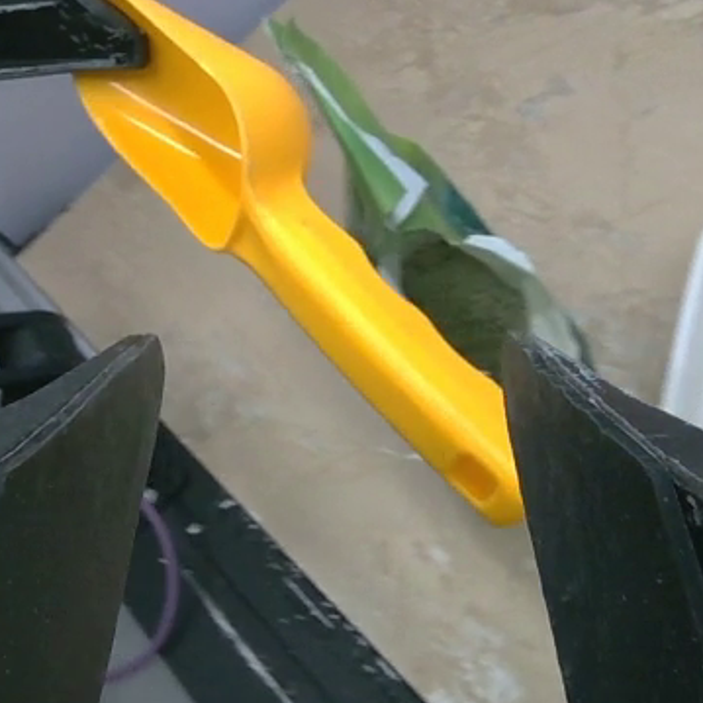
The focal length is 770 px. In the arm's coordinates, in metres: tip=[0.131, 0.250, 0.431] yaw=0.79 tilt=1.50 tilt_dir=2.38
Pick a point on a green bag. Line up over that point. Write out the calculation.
Green bag: pixel (425, 237)
Spot straight below the gripper: (406, 459)
Error right in the picture ~ -0.009 m (as if seen from straight overhead; perspective puts the point's pixel right of the landing spot)
Error up in the picture ~ 0.142 m
Picture right, in the arm's axes = (cos(yaw), sin(yaw)) = (cos(0.79), sin(0.79)) = (0.704, 0.710)
Picture up, in the arm's axes = (-sin(yaw), cos(yaw)) = (-0.710, 0.704)
Move = error right * picture right + error up * picture up = -0.009 * (0.704, 0.710) + 0.142 * (-0.710, 0.704) = (-0.107, 0.094) m
Target = tip + move = (0.131, 0.250) + (-0.107, 0.094) = (0.024, 0.344) m
Distance to move = sqrt((-0.107)**2 + 0.094**2) = 0.142 m
Already lined up (within 0.02 m)? 0.142 >= 0.02, so no
